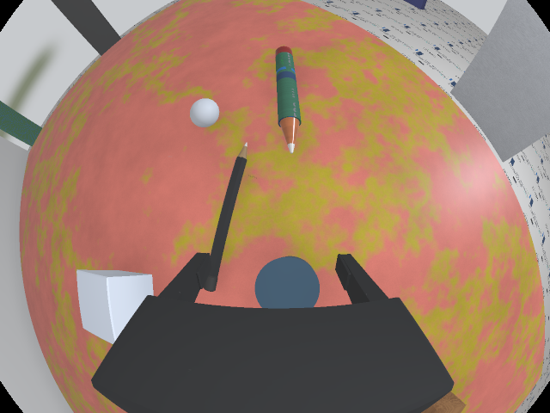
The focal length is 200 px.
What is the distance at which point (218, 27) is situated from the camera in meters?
0.231

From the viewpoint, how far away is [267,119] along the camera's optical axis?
17.0 centimetres

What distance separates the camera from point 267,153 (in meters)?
0.162

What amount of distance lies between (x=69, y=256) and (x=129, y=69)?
338 millimetres

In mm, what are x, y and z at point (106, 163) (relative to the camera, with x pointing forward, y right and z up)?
(194, -218, 55)

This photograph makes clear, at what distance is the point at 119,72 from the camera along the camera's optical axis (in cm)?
25.4

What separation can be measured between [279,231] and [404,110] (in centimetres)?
16.8

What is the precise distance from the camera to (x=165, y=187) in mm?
169

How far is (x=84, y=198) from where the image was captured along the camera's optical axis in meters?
0.189

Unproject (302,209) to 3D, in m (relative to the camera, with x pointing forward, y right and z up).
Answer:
(0.148, 0.021, -0.002)

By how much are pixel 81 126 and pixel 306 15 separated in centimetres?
44.1

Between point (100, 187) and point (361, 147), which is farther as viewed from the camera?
point (100, 187)

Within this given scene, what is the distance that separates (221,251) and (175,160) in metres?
0.100

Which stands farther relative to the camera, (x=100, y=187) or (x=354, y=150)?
(x=100, y=187)

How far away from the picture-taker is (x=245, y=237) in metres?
0.149

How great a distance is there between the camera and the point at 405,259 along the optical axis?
0.128m
